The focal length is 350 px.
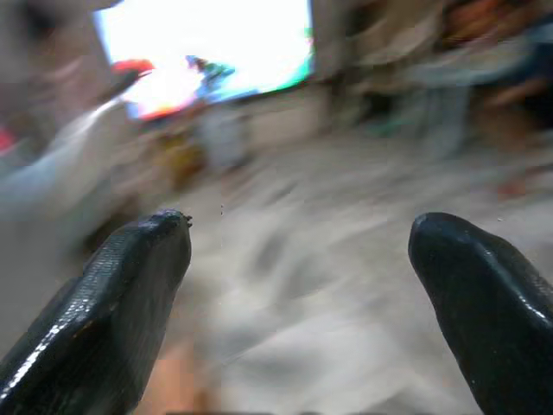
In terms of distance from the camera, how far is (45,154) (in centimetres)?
87.7

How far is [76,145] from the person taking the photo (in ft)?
3.08

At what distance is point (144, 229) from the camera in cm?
8.3

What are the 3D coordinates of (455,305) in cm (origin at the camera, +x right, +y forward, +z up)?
(4.1, 8.0, -2.2)

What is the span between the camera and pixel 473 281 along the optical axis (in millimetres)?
76

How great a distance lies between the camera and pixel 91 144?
0.99 meters

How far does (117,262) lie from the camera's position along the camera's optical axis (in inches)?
2.61

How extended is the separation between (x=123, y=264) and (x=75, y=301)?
10 millimetres

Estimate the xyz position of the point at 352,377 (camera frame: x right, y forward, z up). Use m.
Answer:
(0.197, 0.940, -0.454)

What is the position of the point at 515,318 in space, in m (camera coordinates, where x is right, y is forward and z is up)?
(0.043, 0.063, -0.020)

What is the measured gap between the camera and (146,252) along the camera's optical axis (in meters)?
0.07

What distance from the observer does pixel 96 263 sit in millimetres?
68

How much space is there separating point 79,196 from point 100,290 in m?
1.06

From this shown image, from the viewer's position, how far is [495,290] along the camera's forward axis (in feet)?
0.23

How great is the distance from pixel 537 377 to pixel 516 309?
0.036 ft
